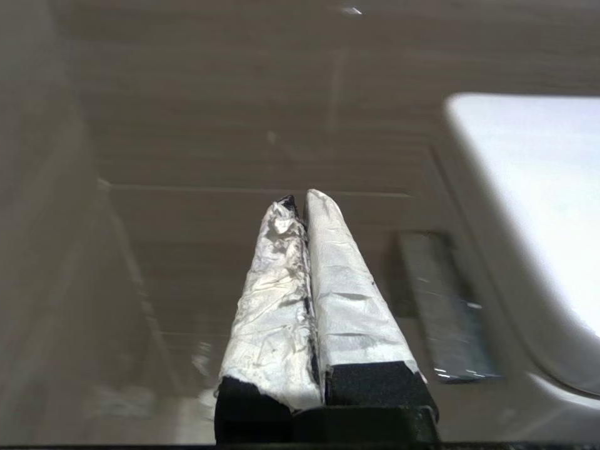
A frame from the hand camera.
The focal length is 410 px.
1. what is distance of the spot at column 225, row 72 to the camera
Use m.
0.320 m
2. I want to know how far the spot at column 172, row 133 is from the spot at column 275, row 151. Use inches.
3.8 in
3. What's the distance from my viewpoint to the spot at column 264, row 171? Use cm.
39.5 cm
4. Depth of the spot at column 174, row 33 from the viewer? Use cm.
29.4 cm
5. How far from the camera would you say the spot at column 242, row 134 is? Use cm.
36.4 cm
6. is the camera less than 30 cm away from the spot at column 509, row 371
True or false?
true
